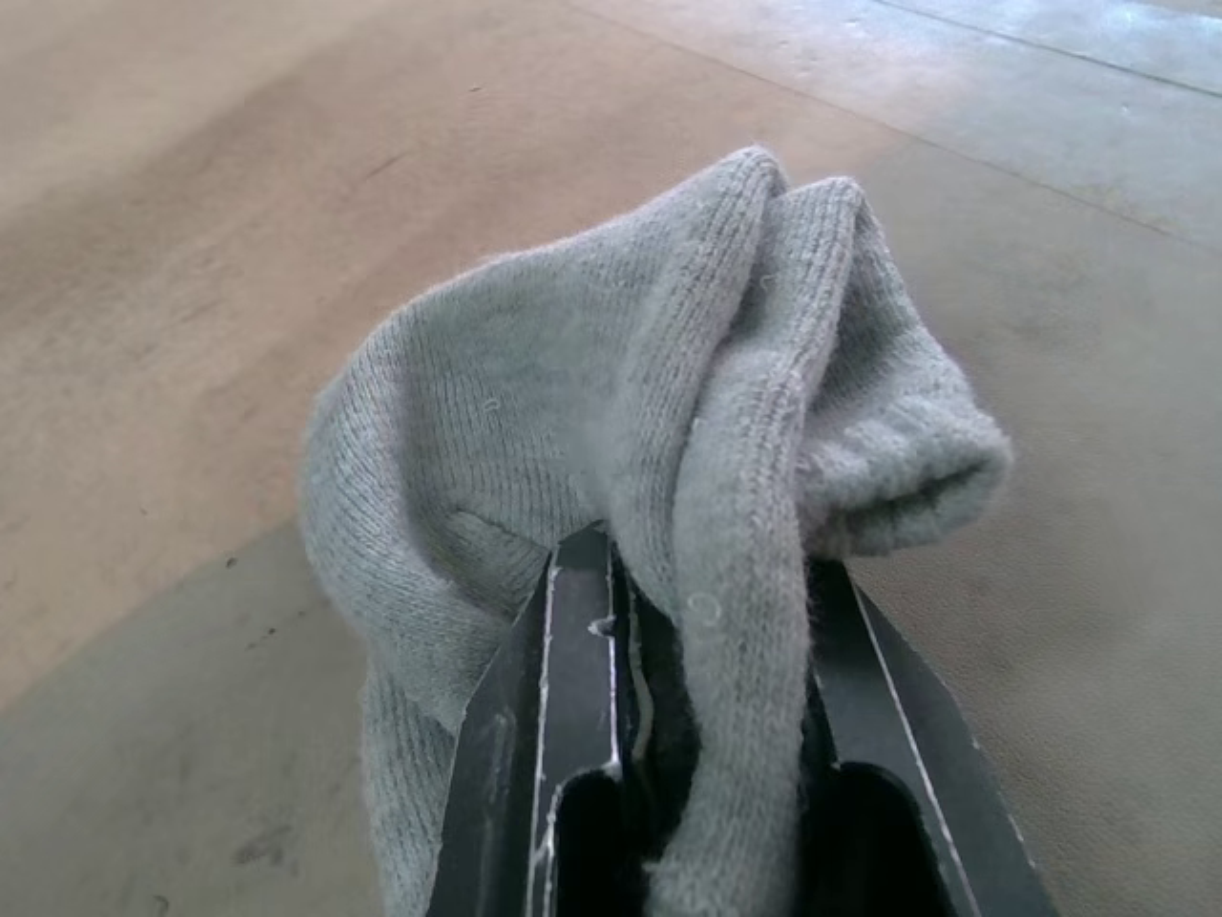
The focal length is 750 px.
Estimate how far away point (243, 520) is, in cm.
13.1
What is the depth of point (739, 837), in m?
0.057
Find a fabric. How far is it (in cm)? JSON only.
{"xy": [711, 373], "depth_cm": 7.6}
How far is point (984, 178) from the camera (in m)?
0.147
